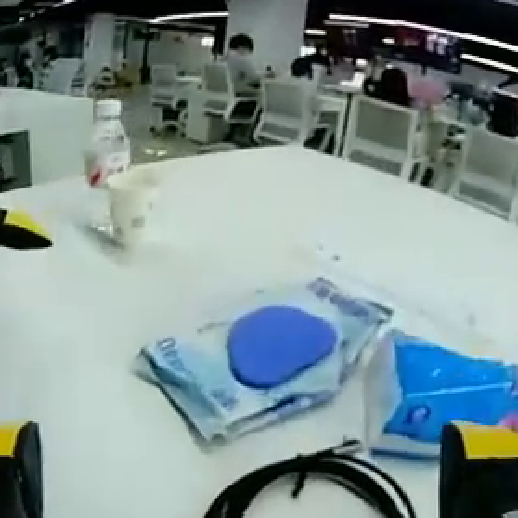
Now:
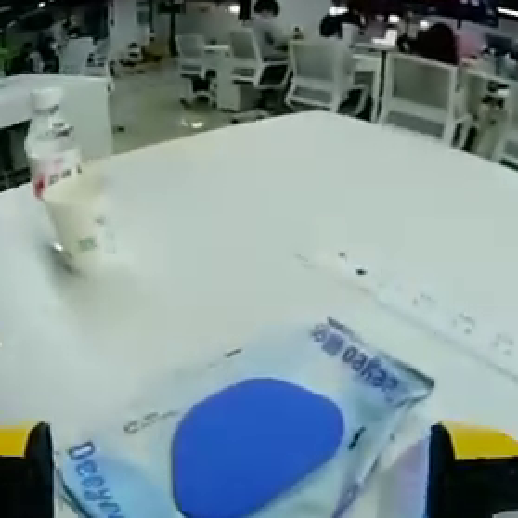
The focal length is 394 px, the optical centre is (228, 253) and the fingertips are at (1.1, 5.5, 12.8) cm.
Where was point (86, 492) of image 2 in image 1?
[175, 368]
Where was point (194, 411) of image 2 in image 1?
[238, 322]
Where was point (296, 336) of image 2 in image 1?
[298, 286]
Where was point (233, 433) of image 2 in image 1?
[266, 335]
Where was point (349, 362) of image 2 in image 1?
[335, 302]
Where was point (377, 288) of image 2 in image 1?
[349, 268]
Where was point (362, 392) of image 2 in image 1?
[345, 319]
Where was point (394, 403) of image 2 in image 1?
[367, 323]
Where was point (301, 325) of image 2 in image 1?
[300, 281]
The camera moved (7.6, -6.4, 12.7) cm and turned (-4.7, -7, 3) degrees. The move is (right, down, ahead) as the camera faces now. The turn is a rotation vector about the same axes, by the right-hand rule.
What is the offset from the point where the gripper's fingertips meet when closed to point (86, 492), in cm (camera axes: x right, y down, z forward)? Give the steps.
Match in image 1: (175, 368)
Lens distortion: too large to triangulate
Depth by eye ≈ 17.3 cm
Right of the camera ≈ -7.7 cm
Down from the camera ≈ 12.9 cm
Offset = (right, down, depth) − fingertips = (-7.7, 12.9, 17.3) − (1.1, 5.5, 12.8) = (-8.8, 7.4, 4.5) cm
Between the fingers? no
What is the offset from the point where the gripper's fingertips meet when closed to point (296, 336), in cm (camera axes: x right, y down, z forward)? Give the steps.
Match in image 1: (298, 286)
Lens distortion: small
Corrected for the turn = (298, 286) rotated by (4.7, 7, -3) degrees = (350, 249)
Shift in y = 249 − 336 = -87 px
Pixels from centre = 249 − 253 = -4 px
Depth = (focal length × move down − pixels from centre × move ahead) ÷ shift = (394 × (-6.4) − (-4) × 12.7) ÷ (-87) = (-2521.6 − (-50.8)) ÷ (-87) = -2470.8 ÷ (-87) = 28.4 cm
Right of the camera ≈ 5.0 cm
Down from the camera ≈ 6.2 cm
Offset = (right, down, depth) − fingertips = (5.0, 6.2, 28.4) − (1.1, 5.5, 12.8) = (3.9, 0.7, 15.6) cm
Between the fingers? no
